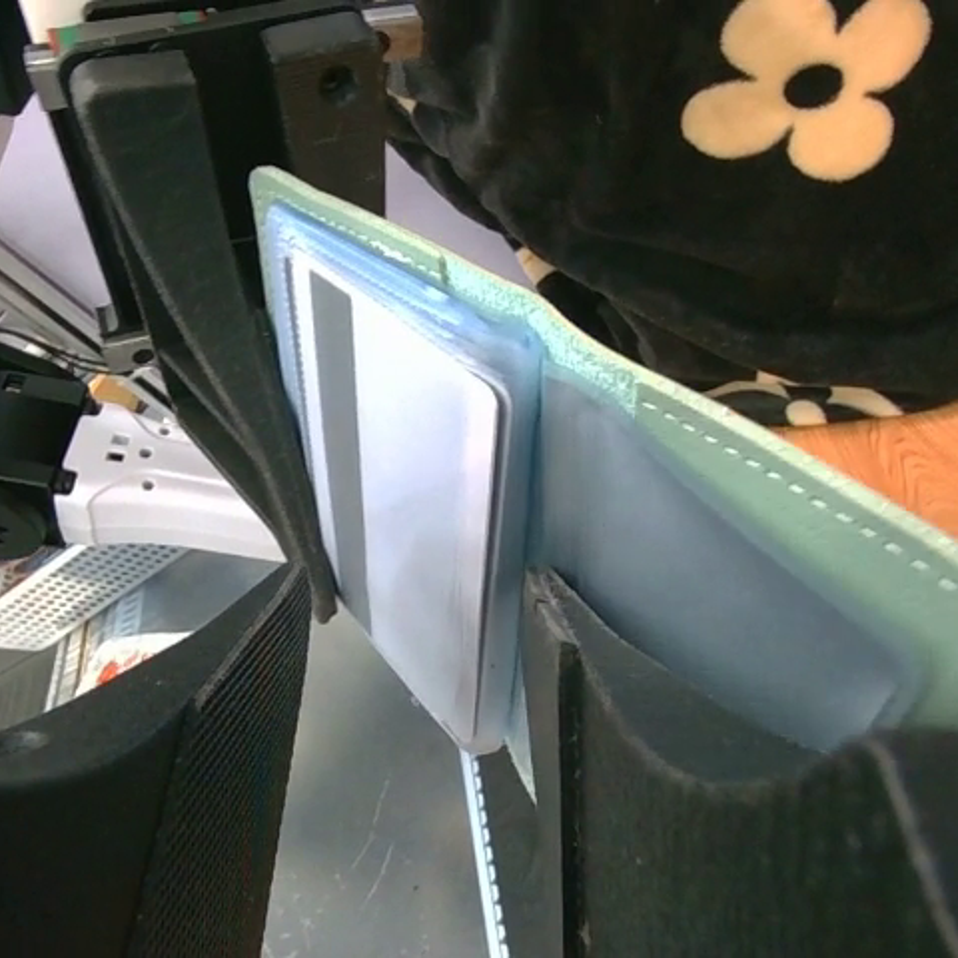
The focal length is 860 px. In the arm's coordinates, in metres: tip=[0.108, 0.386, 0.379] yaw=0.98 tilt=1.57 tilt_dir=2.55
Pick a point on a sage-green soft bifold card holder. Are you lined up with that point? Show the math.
Sage-green soft bifold card holder: at (755, 569)
Where the gripper would land if it went straight down: (443, 609)
Gap right in the picture ≈ 0.056 m
Gap up in the picture ≈ -0.021 m (measured in the arm's xy plane; from this camera angle, the point appears above the landing spot)
Picture right, in the arm's axes = (cos(yaw), sin(yaw)) = (cos(0.98), sin(0.98)) = (0.557, 0.830)
Picture up, in the arm's axes = (-sin(yaw), cos(yaw)) = (-0.830, 0.557)
Move = gap right × picture right + gap up × picture up = 0.056 × (0.557, 0.830) + (-0.021) × (-0.830, 0.557) = (0.049, 0.035) m
Goal = tip + move = (0.108, 0.386) + (0.049, 0.035) = (0.157, 0.421) m
Length of the move = √(0.049² + 0.035²) = 0.060 m
Lined up (within 0.02 m)? 0.060 ≥ 0.02, so no
